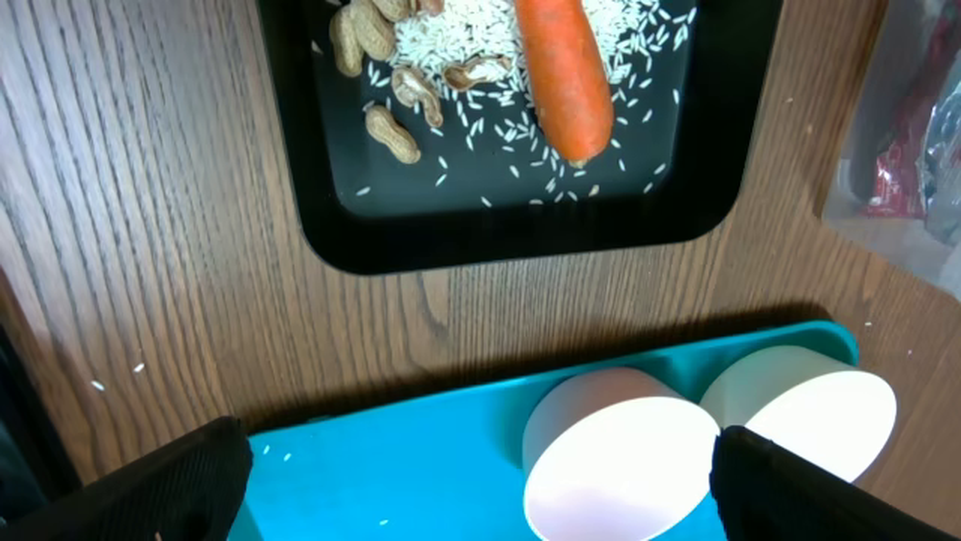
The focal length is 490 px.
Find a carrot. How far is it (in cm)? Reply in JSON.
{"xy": [565, 65], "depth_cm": 18.5}
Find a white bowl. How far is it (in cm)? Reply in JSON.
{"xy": [813, 403], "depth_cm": 28.0}
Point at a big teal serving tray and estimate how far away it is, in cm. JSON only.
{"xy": [401, 471], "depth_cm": 30.1}
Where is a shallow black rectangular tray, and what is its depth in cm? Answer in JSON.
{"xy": [406, 232], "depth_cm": 22.6}
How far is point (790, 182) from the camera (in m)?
0.266
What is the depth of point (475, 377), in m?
0.284
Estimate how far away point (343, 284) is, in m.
0.242
